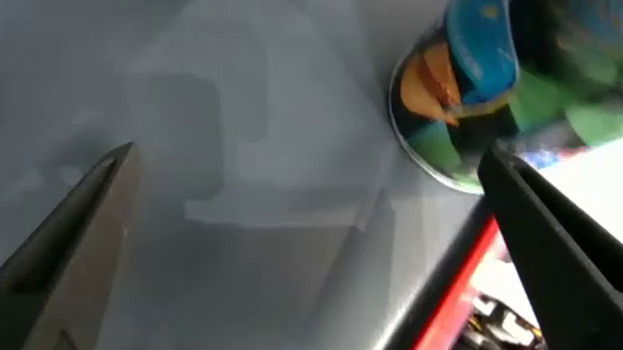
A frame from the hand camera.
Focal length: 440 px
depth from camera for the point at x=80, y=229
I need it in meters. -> Roughly 0.088 meters from the viewpoint.
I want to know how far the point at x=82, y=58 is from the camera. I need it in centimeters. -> 15.3 centimeters or so.
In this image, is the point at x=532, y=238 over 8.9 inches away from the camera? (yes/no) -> No
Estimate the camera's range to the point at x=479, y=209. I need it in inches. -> 6.6 inches.
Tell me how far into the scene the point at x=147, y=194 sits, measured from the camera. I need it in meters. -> The camera is 0.145 meters from the point at x=147, y=194.
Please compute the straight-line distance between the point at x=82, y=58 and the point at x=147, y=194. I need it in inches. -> Roughly 2.2 inches.
